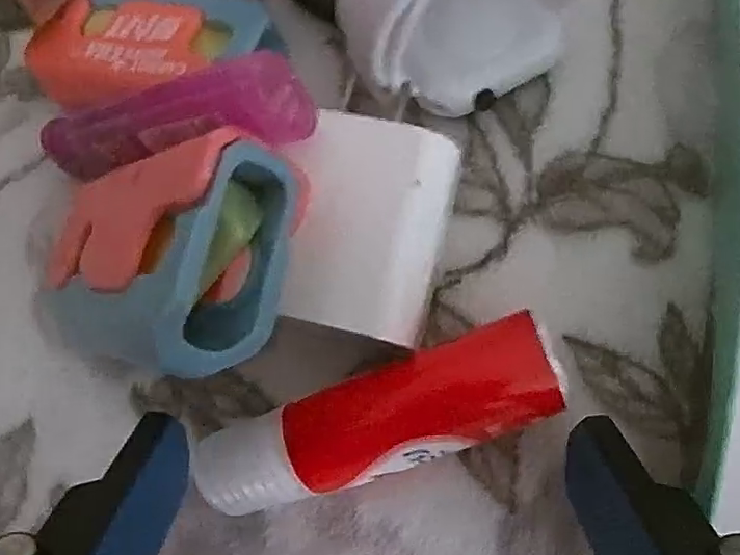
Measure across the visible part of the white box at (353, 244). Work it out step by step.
Actual size ≈ 4.1 cm
Edge pixels: (333, 328), (384, 120)
Size in the image = √((384 − 333)² + (328 − 120)²) = 214 px
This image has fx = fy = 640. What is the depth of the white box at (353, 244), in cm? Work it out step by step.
Distance = focal length × actual size / size in the image = 640 × 4.1 / 214 = 12.3 cm
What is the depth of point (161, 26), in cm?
14.6
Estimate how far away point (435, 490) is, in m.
0.128
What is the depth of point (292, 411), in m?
0.121
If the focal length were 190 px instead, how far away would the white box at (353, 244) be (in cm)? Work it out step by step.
Distance = focal length × actual size / size in the image = 190 × 4.1 / 214 = 3.6 cm
